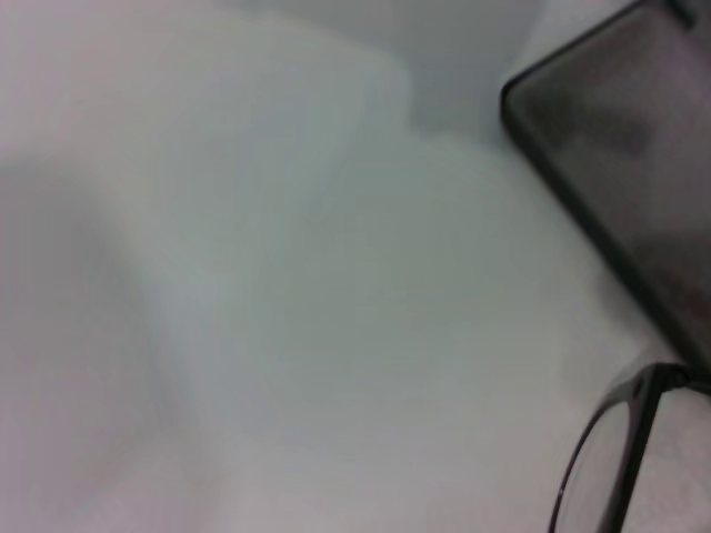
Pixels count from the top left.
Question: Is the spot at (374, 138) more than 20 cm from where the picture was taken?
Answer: yes

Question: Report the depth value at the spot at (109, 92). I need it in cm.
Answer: 28.1 cm

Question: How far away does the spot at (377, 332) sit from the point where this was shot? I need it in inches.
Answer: 9.3 in

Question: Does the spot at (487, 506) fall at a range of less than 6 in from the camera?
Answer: no

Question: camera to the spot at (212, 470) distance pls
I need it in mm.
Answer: 237 mm

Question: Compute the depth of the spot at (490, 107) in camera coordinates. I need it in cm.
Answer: 25.0 cm

